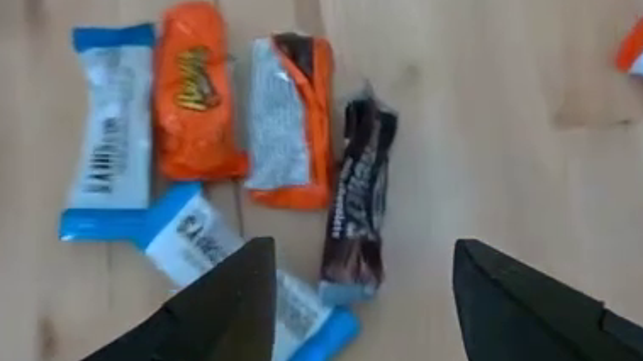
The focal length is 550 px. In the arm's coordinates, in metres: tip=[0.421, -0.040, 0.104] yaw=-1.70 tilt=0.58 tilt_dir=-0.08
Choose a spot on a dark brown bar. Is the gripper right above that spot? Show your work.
Dark brown bar: at (360, 195)
Spot straight below the gripper: (355, 276)
Offset right in the image ≈ 0.002 m
Offset up in the image ≈ 0.031 m
Image right, in the arm's axes = (cos(yaw), sin(yaw)) = (cos(-1.70), sin(-1.70)) = (-0.129, -0.992)
Image up, in the arm's axes = (-sin(yaw), cos(yaw)) = (0.992, -0.129)
Move = offset right × image right + offset up × image up = 0.002 × (-0.129, -0.992) + 0.031 × (0.992, -0.129) = (0.030, -0.006) m
Target = tip + move = (0.421, -0.040) + (0.030, -0.006) = (0.451, -0.046) m
Distance to move = √(0.030² + (-0.006)²) = 0.031 m
Lined up (within 0.02 m)? 0.031 ≥ 0.02, so no
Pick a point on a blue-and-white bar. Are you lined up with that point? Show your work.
Blue-and-white bar: at (299, 314)
Spot straight below the gripper: (355, 276)
Offset right in the image ≈ -0.021 m
Offset up in the image ≈ -0.013 m
Image right, in the arm's axes = (cos(yaw), sin(yaw)) = (cos(-1.70), sin(-1.70)) = (-0.129, -0.992)
Image up, in the arm's axes = (-sin(yaw), cos(yaw)) = (0.992, -0.129)
Move = offset right × image right + offset up × image up = -0.021 × (-0.129, -0.992) + (-0.013) × (0.992, -0.129) = (-0.010, 0.023) m
Target = tip + move = (0.421, -0.040) + (-0.010, 0.023) = (0.411, -0.017) m
Distance to move = √((-0.010)² + 0.023²) = 0.025 m
Lined up (within 0.02 m)? 0.025 ≥ 0.02, so no
